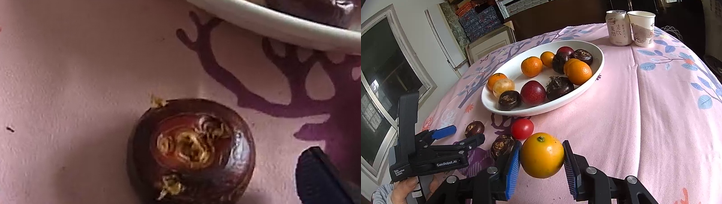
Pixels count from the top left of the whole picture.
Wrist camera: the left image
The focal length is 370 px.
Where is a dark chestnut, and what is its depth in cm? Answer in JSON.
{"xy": [191, 168], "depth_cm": 10.4}
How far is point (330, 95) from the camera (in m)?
0.138
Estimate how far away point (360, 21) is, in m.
0.149
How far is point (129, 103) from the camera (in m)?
0.139
